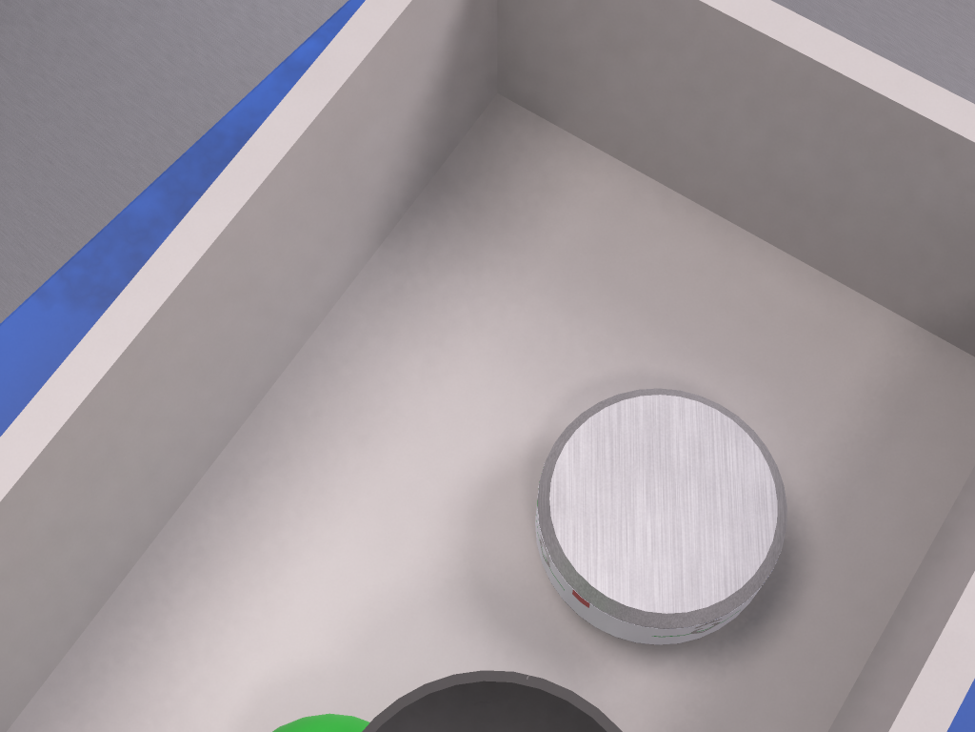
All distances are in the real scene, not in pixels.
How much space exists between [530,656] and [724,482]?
0.297ft

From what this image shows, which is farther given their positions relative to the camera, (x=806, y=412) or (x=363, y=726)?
(x=806, y=412)

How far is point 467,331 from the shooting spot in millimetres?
539

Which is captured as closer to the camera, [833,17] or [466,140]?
[466,140]

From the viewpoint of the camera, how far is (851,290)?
545 millimetres

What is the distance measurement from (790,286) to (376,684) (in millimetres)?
218

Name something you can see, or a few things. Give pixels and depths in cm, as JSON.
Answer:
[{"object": "can", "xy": [659, 516], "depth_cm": 47.4}]

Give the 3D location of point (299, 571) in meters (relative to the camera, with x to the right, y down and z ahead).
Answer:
(-0.067, 0.073, 0.503)

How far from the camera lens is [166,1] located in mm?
1652

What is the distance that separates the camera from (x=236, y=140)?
22.68 inches

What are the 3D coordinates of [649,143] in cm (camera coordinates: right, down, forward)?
(6.3, -8.6, 54.4)

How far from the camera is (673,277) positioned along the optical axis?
54.7 centimetres

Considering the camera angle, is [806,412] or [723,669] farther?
[806,412]

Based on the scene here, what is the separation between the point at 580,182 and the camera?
0.564 metres

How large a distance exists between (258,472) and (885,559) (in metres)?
0.229

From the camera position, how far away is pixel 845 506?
0.511 meters

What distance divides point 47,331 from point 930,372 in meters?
0.338

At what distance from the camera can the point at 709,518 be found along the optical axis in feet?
1.553
